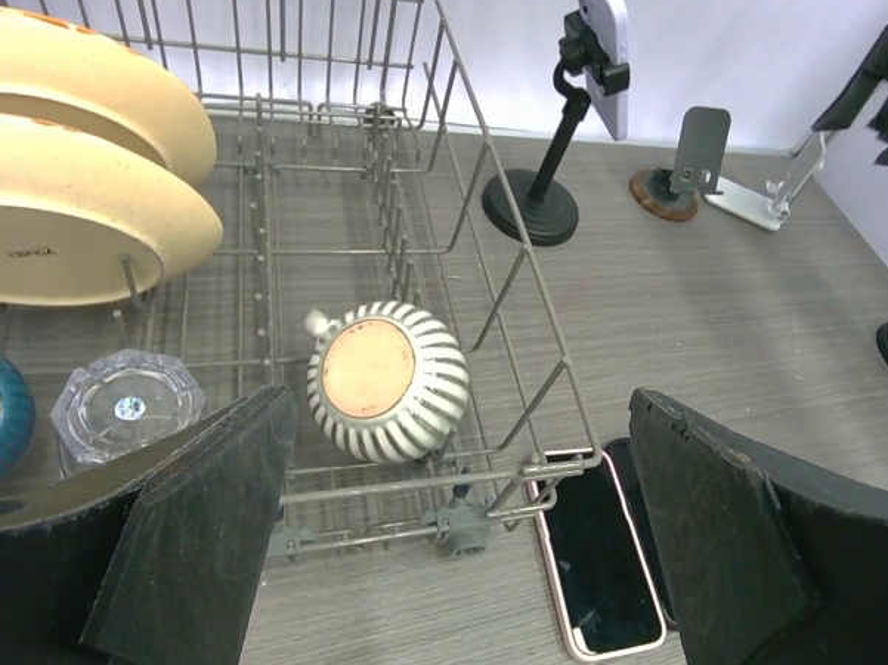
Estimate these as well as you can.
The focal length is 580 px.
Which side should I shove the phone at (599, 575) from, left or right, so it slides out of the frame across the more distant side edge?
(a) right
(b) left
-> (a)
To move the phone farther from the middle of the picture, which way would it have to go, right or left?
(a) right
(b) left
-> (a)
